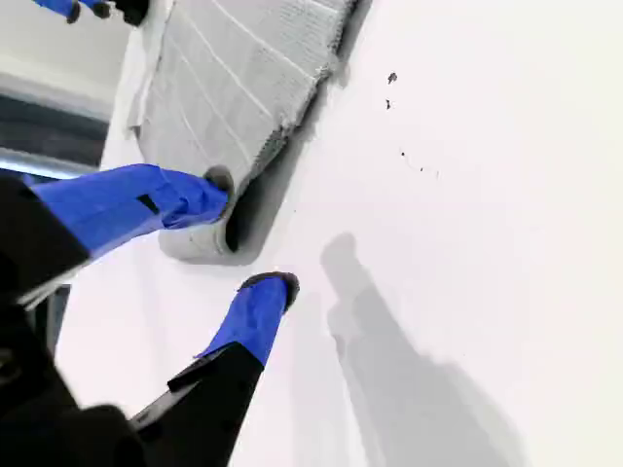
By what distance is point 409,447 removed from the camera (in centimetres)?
12.1

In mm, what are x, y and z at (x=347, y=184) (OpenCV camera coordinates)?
(11, -17, 157)

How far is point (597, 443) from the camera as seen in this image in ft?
0.281

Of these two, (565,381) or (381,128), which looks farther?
(381,128)

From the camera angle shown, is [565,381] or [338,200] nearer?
[565,381]

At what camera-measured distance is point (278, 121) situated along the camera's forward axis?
182 millimetres

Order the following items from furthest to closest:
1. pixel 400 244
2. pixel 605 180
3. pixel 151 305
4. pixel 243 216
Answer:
pixel 151 305, pixel 243 216, pixel 400 244, pixel 605 180

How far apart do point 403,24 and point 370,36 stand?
0.052 ft

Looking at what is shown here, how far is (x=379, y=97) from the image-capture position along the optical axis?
0.150m

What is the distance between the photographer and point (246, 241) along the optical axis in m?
0.212

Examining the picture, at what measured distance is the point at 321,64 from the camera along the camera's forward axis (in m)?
0.168

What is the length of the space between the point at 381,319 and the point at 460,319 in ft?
0.093

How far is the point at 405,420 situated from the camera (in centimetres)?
12.3

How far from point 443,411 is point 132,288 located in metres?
0.301

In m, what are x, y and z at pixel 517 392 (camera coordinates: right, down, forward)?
(0.046, 0.036, 0.100)

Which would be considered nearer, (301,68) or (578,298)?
(578,298)

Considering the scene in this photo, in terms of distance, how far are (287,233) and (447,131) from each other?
3.23 inches

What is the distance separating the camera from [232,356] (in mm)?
96

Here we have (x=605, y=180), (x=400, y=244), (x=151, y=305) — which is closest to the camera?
(x=605, y=180)

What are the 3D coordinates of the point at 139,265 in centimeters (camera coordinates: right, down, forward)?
(-13.9, 2.5, 34.9)

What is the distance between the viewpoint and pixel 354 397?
0.140 meters

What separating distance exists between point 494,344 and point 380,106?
0.084 metres

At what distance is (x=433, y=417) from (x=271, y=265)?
9.7cm
